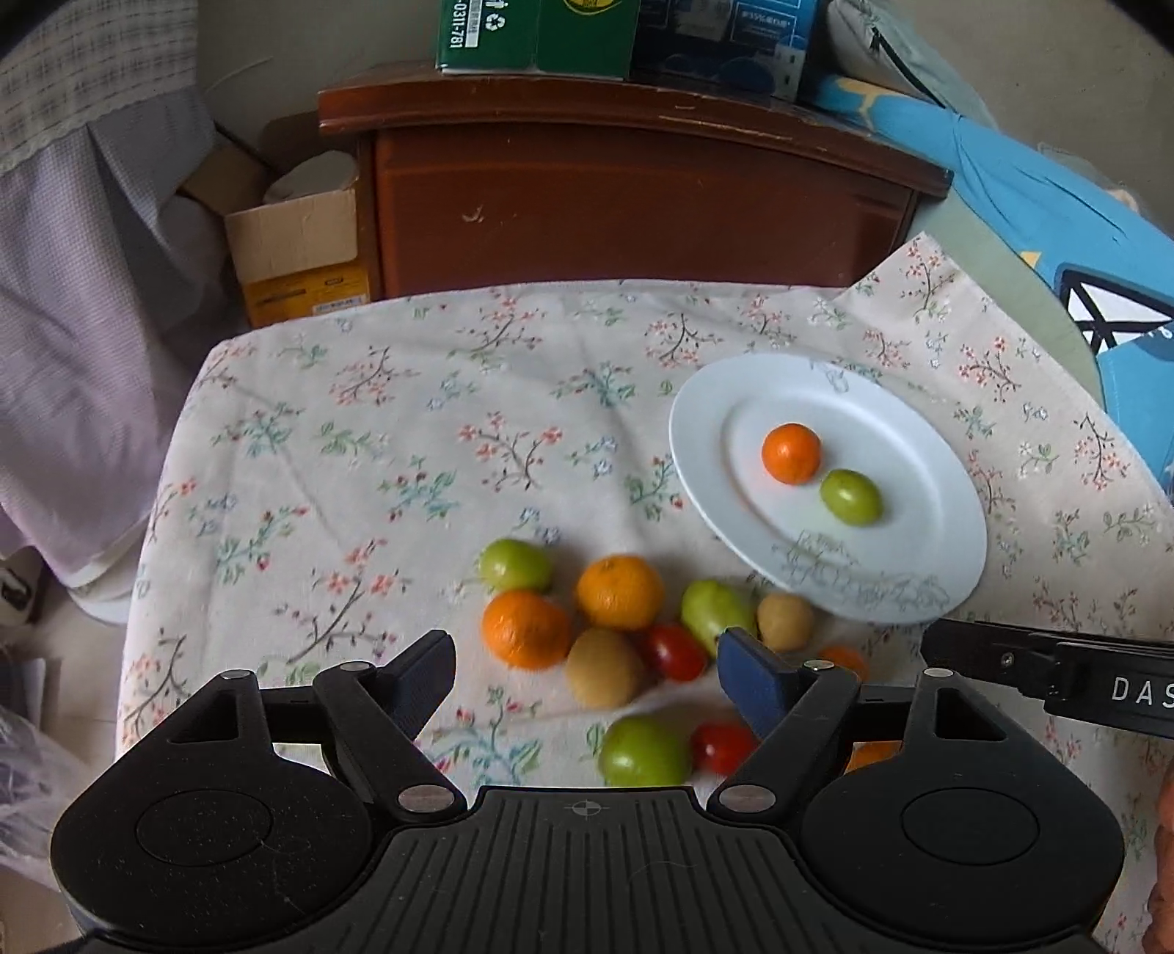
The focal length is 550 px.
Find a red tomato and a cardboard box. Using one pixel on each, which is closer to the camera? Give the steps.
Red tomato: at (670, 650), depth ≈ 20.2 cm
Cardboard box: at (572, 37), depth ≈ 22.8 cm
Comparison: 20.2 < 22.8
Answer: red tomato
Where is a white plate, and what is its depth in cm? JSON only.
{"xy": [907, 568], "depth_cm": 24.9}
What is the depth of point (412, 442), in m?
0.277
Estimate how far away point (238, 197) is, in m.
0.404
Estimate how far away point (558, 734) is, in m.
0.189
